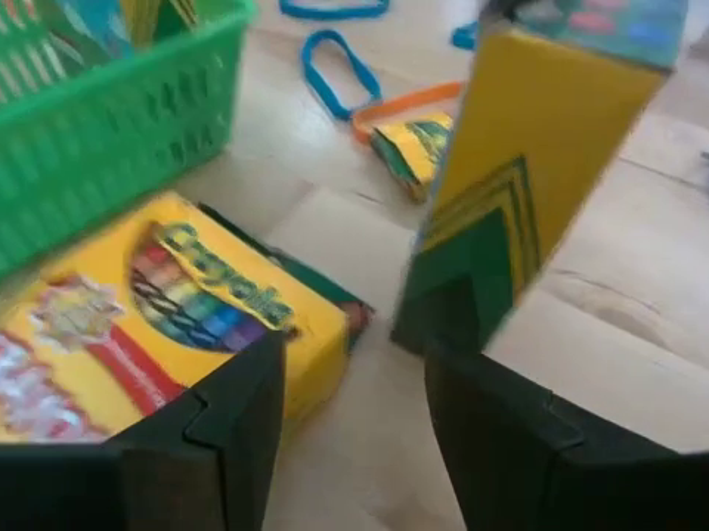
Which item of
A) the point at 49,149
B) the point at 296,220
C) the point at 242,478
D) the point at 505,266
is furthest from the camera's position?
the point at 296,220

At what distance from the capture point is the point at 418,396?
138mm

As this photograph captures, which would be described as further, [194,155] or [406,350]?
[194,155]

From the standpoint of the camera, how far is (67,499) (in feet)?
0.105

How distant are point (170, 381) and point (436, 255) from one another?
67 mm

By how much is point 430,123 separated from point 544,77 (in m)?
0.118

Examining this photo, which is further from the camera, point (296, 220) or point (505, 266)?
point (296, 220)

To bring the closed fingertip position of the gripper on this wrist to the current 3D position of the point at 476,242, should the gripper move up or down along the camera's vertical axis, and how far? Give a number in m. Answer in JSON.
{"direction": "up", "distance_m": 0.024}

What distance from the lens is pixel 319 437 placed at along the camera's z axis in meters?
0.127

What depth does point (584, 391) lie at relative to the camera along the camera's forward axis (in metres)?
0.142

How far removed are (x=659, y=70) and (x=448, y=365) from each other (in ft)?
0.186

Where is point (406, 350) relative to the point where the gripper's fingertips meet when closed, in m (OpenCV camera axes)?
(0.013, 0.006, 0.037)

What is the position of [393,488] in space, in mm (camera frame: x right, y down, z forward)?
(10, 57, 121)

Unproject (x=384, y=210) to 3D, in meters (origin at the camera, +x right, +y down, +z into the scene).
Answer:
(0.011, -0.021, 0.183)

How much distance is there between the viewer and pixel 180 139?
0.173 metres

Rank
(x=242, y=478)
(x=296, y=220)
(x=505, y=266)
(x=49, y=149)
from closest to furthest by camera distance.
(x=242, y=478) < (x=505, y=266) < (x=49, y=149) < (x=296, y=220)

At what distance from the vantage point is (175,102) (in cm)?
15.8

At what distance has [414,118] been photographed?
0.220m

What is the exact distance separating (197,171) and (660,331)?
17.4 cm

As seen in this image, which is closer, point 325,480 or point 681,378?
point 325,480

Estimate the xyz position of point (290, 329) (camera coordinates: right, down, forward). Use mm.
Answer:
(-16, 16, 117)

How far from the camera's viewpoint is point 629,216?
0.627 feet

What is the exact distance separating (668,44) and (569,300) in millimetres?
103

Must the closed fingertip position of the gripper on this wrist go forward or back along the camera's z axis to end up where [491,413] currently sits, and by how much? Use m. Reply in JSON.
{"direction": "back", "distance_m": 0.033}

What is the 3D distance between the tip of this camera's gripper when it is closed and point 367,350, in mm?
36

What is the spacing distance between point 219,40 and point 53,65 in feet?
0.355

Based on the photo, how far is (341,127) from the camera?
8.46 inches
